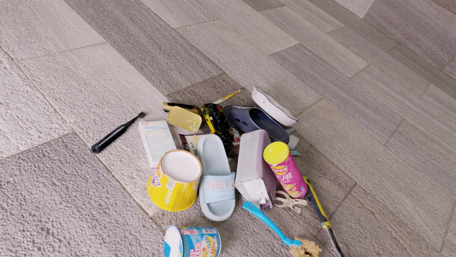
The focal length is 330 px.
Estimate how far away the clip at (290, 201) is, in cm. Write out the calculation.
Opposite edges: (276, 192), (307, 204)
Physical span across the view ≈ 9.9 cm
Span in pixels = √((307 − 276)² + (204 − 192)²) = 33 px
Depth = focal length × physical span / span in pixels = 330 × 9.9 / 33 = 99.0 cm
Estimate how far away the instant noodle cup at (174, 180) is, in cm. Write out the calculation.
Opposite edges: (175, 149), (175, 211)
Physical span across the view ≈ 16.3 cm
Span in pixels = 211 − 149 = 62 px
Depth = focal length × physical span / span in pixels = 330 × 16.3 / 62 = 86.8 cm
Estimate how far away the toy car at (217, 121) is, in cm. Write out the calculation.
Opposite edges: (209, 103), (227, 144)
Physical span across the view ≈ 14.3 cm
Span in pixels = √((227 − 209)² + (144 − 103)²) = 45 px
Depth = focal length × physical span / span in pixels = 330 × 14.3 / 45 = 104.9 cm
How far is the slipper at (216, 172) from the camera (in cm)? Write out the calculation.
Opposite edges: (215, 134), (218, 221)
Physical span across the view ≈ 23.7 cm
Span in pixels = √((218 − 215)² + (221 − 134)²) = 87 px
Depth = focal length × physical span / span in pixels = 330 × 23.7 / 87 = 89.9 cm
